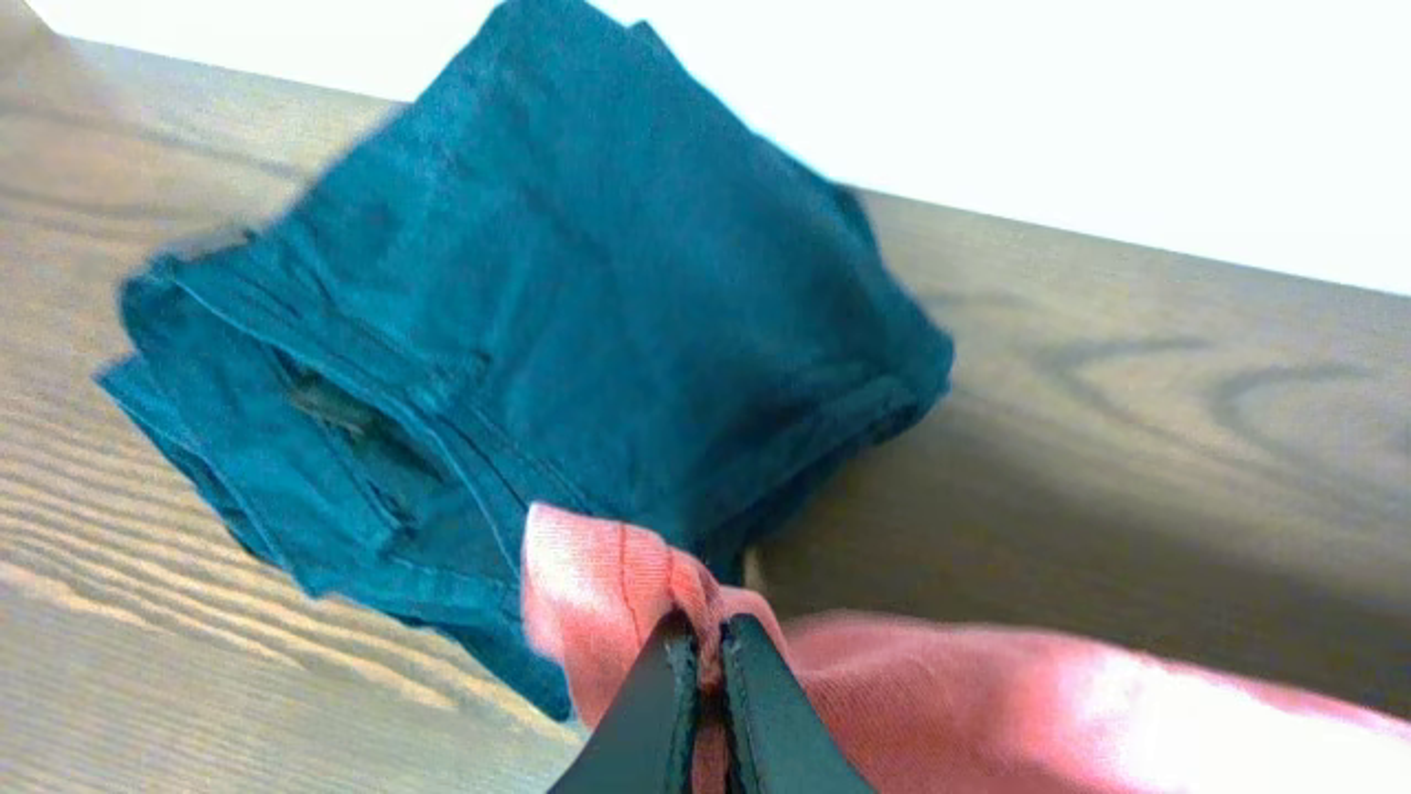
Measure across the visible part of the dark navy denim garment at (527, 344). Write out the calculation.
True size ≈ 26.8 cm
Endpoints: (271, 564), (766, 141)
Size in pixels = √((766 - 271)² + (564 - 141)²) = 651 px
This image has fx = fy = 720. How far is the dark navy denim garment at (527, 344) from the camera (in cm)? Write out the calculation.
Distance = focal length · true size / size in pixels = 720 · 26.8 / 651 = 29.6 cm
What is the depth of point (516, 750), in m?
0.322
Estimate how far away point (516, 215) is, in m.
0.316
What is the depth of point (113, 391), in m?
0.270
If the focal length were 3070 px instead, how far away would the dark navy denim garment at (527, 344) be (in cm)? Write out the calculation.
Distance = focal length · true size / size in pixels = 3070 · 26.8 / 651 = 126.4 cm
